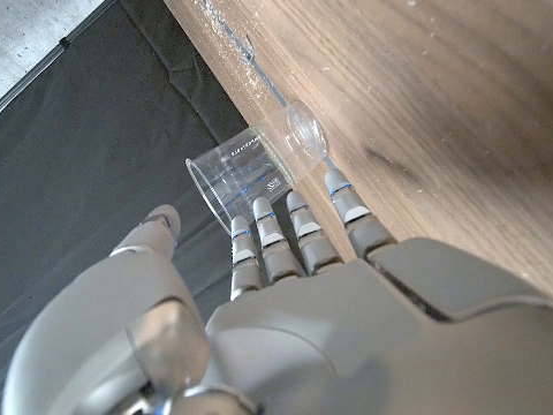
Q1. Say the depth of pixel column 538, row 228. I need it in m. Just the number.
A1. 0.12

Q2. Ranking pixel column 2, row 189 and pixel column 542, row 142 by distance from the camera, which comes out farther?
A2. pixel column 2, row 189

Q3. If you measured from the camera, would pixel column 463, row 112 or pixel column 315, row 123 be closer?
A3. pixel column 463, row 112

Q4. What's the depth to pixel column 127, row 225, in m? Just the number.
A4. 0.58

Q5. Estimate how far from the lens pixel column 524, row 45 is. I need it in m. Just the number.
A5. 0.09

